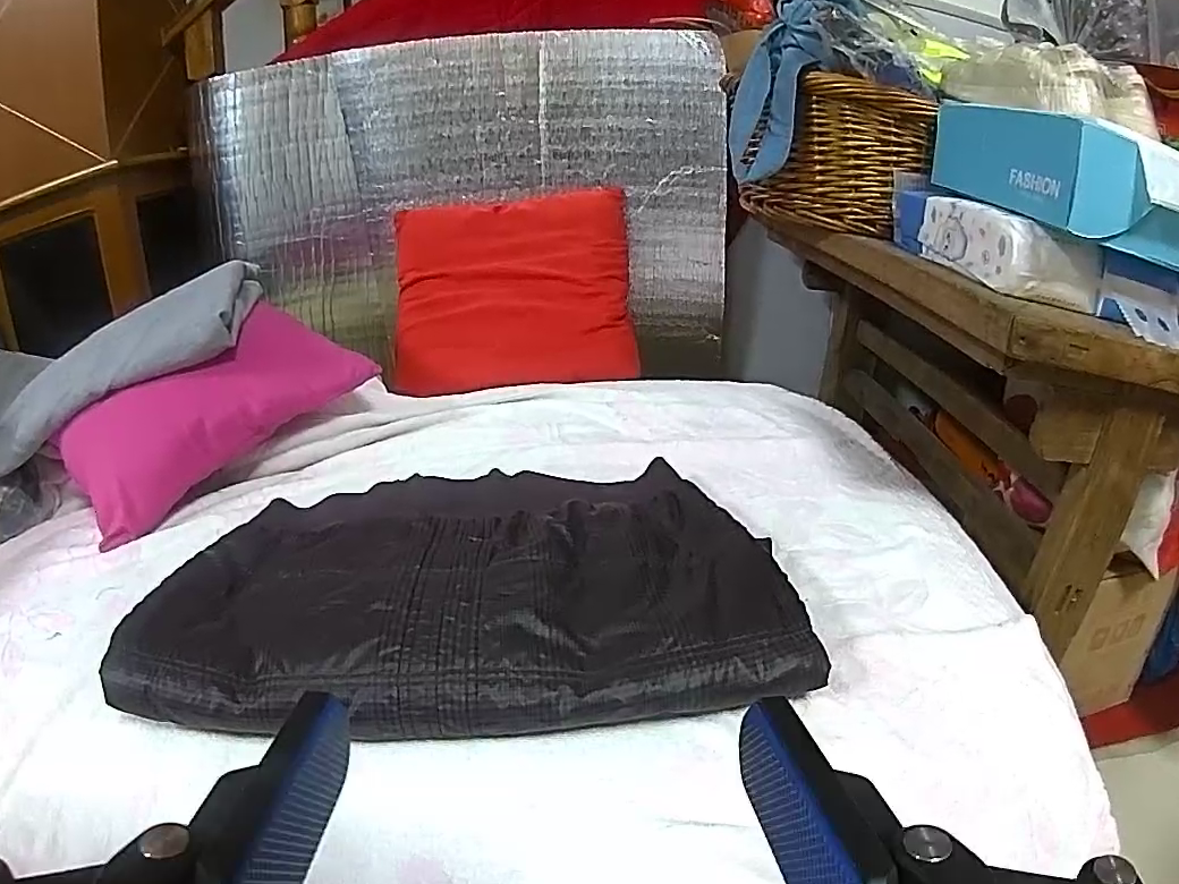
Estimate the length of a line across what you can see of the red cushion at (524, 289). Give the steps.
Physical size: about 38.7 cm
Opposite edges: (399, 300), (628, 281)
Apparent size = sqrt((628 - 399)^2 + (300 - 281)^2) = 230 px
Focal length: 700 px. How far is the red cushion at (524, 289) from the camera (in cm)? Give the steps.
Depth = focal length * physical size / apparent size = 700 * 38.7 / 230 = 117.8 cm
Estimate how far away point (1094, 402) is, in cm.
52.3
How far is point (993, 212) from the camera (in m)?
0.512
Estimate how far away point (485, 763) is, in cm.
44.2
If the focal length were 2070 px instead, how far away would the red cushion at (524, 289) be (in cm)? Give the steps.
Depth = focal length * physical size / apparent size = 2070 * 38.7 / 230 = 348.3 cm
